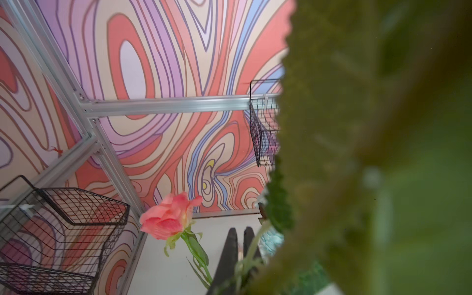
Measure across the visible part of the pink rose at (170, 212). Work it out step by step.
True size ≈ 4.6 cm
Opposite edges: (162, 201), (183, 230)
Size in the image = √((183 − 162)² + (230 − 201)²) = 36 px
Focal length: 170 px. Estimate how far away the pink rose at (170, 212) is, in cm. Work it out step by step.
Distance = focal length × true size ÷ size in the image = 170 × 4.6 ÷ 36 = 21.7 cm
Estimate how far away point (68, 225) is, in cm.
38.1
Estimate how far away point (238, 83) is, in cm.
44.9
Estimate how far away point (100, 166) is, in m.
0.500
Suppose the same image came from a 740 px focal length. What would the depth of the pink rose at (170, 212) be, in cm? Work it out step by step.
Distance = focal length × true size ÷ size in the image = 740 × 4.6 ÷ 36 = 94.6 cm
